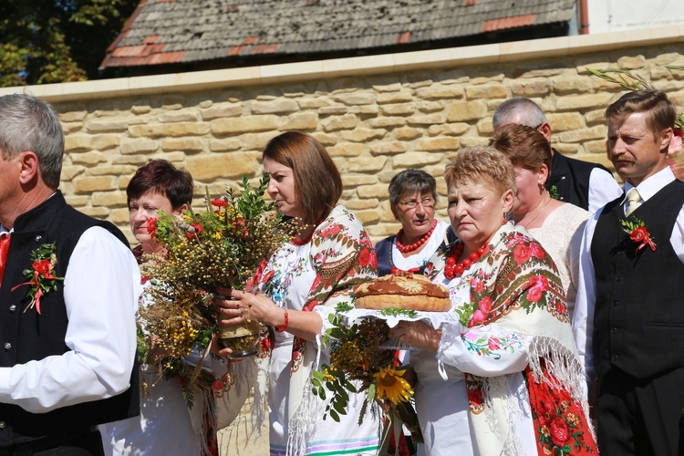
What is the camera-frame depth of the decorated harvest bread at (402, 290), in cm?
335.4
